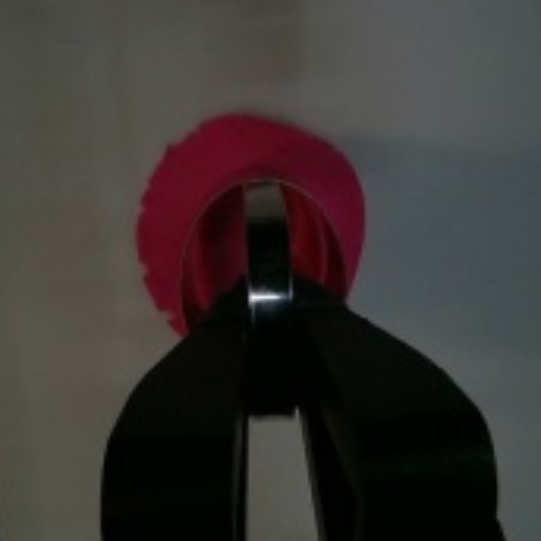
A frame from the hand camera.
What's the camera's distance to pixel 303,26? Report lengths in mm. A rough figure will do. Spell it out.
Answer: Two hundred one millimetres.
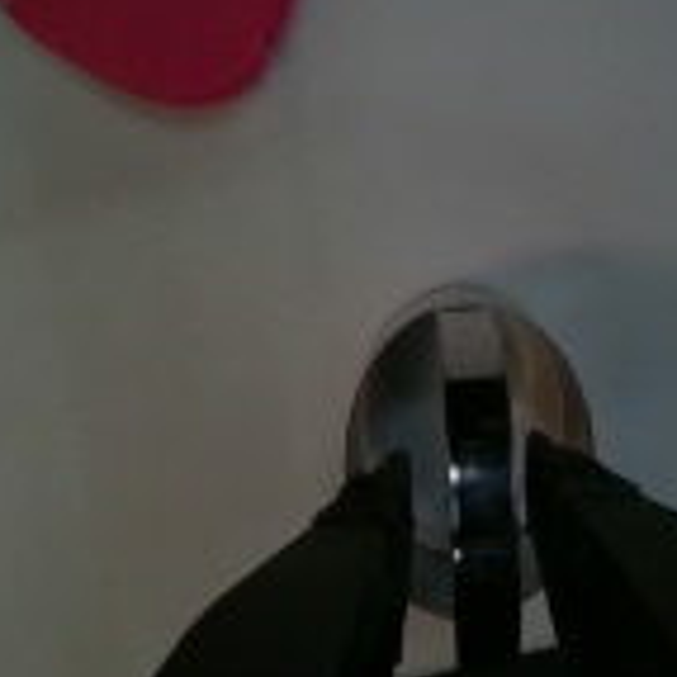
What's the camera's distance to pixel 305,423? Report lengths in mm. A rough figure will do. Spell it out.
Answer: Two hundred four millimetres.
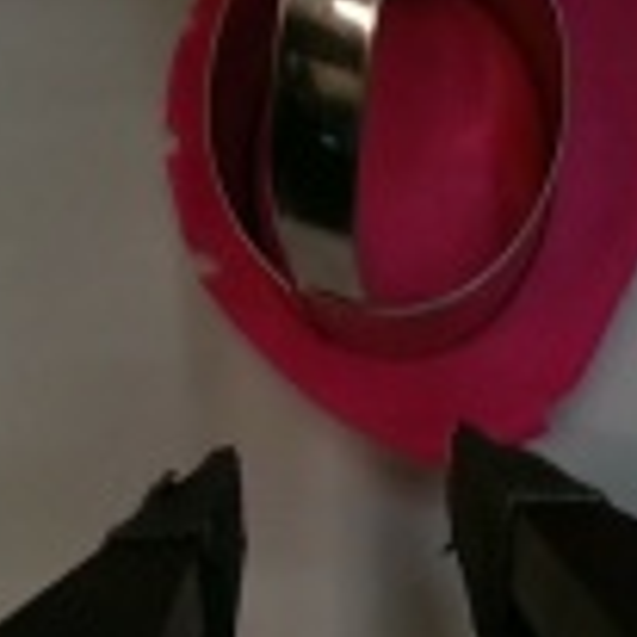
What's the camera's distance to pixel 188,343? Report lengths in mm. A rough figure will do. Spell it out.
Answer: One hundred eighty-six millimetres.
